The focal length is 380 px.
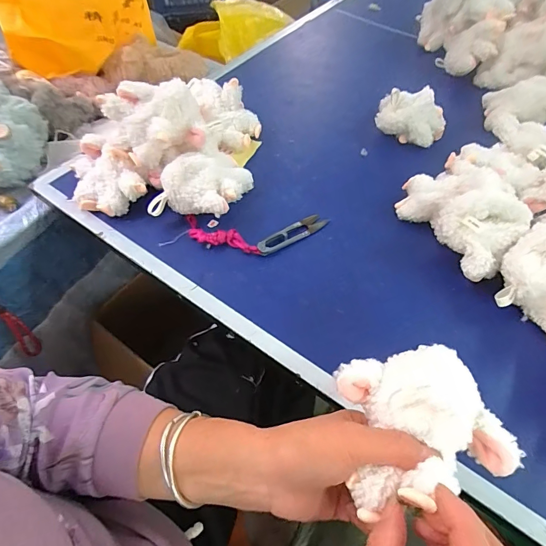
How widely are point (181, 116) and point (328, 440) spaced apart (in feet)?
1.321

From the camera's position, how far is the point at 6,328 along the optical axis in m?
0.537

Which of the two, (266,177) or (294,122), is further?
(294,122)

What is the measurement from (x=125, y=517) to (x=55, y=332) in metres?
0.374

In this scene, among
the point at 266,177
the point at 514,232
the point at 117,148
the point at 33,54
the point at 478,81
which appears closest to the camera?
the point at 514,232

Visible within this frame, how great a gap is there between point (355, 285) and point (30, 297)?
46.8cm

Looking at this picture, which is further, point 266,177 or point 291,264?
point 266,177

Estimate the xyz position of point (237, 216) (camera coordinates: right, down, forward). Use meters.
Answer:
(-0.046, -0.074, 0.495)

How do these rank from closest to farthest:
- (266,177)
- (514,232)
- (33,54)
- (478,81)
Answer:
1. (514,232)
2. (266,177)
3. (33,54)
4. (478,81)

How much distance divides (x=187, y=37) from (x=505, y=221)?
1043mm

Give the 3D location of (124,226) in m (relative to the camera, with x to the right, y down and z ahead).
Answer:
(-0.187, -0.059, 0.474)

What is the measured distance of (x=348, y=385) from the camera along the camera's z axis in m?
0.275

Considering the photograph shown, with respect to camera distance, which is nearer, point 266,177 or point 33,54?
point 266,177

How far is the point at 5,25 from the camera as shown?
56.0 cm

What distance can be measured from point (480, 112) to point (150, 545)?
756 mm

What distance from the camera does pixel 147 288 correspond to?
2.535ft

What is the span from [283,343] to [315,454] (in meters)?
0.151

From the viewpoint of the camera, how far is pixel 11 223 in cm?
50.3

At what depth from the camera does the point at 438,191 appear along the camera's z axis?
0.463 meters

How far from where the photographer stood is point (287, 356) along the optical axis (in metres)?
0.382

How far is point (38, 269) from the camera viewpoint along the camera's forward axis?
1.806ft

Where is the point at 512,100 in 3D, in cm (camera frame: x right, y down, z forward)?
(37.4, -26.9, 59.2)

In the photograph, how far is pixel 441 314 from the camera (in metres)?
0.423
